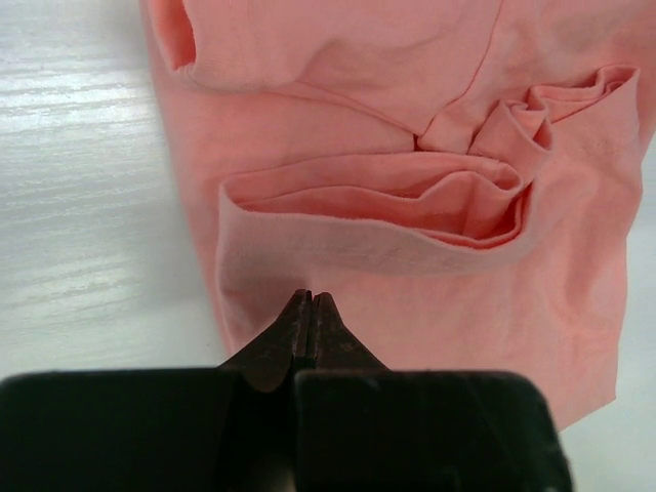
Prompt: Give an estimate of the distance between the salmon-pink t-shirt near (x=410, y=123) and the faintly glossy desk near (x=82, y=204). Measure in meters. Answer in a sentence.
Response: The Euclidean distance from the salmon-pink t-shirt near (x=410, y=123) to the faintly glossy desk near (x=82, y=204) measures 0.117 m.

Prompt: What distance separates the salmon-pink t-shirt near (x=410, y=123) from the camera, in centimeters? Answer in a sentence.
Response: Seen from the camera, the salmon-pink t-shirt near (x=410, y=123) lies at a depth of 14.5 cm.

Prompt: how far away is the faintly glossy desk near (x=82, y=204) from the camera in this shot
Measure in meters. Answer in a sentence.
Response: In this image, the depth of the faintly glossy desk near (x=82, y=204) is roughly 0.134 m.

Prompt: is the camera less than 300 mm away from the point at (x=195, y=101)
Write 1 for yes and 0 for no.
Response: 1

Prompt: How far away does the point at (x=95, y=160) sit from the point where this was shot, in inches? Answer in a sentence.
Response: The estimated depth of the point at (x=95, y=160) from the camera is 5.1 in.

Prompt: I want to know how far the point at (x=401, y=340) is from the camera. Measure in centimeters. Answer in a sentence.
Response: The camera sees the point at (x=401, y=340) at a depth of 17.9 cm.

